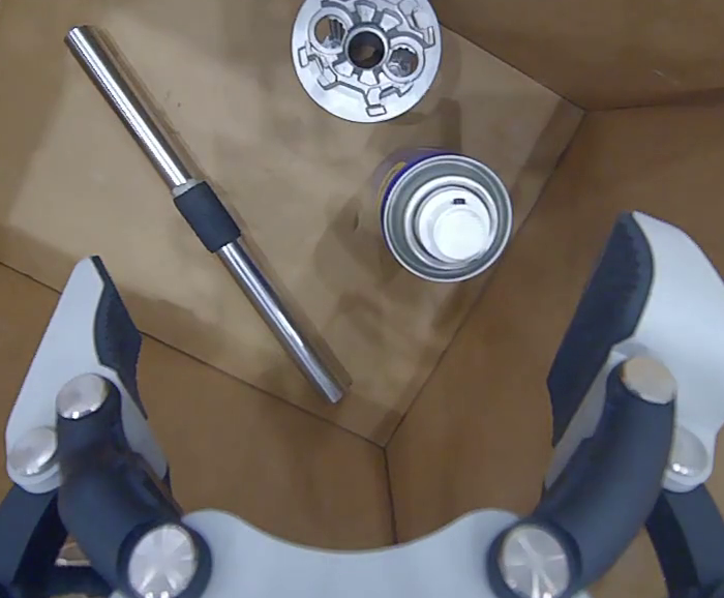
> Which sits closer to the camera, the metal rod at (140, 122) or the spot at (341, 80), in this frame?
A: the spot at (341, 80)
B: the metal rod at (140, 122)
A
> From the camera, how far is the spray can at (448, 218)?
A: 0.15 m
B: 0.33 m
A
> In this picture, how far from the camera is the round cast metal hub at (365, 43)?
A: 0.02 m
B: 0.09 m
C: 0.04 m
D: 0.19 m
D
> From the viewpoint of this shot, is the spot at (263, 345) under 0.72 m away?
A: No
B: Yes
B
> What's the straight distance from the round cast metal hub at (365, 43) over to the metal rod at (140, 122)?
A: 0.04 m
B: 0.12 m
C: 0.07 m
B
